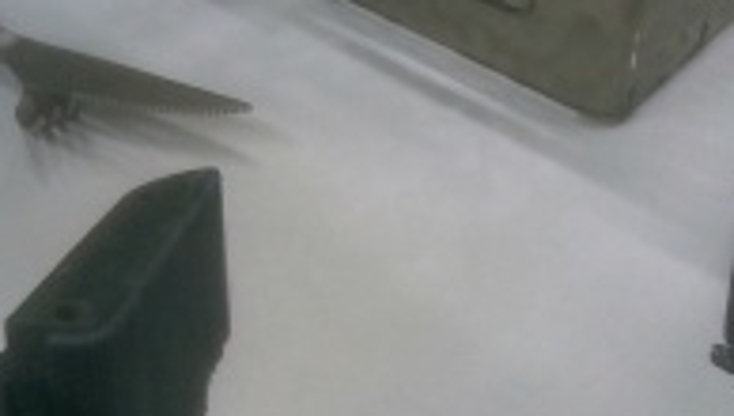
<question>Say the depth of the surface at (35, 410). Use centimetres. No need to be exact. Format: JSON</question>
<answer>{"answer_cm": 7}</answer>
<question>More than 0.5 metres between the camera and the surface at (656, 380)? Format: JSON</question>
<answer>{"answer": false}</answer>
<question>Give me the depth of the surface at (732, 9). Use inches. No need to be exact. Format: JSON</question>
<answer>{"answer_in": 12}</answer>
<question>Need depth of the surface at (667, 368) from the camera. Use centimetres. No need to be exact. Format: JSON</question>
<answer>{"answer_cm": 21}</answer>
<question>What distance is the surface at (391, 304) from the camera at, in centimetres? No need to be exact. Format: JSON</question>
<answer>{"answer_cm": 23}</answer>
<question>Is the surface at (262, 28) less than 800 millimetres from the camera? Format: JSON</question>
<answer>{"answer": true}</answer>
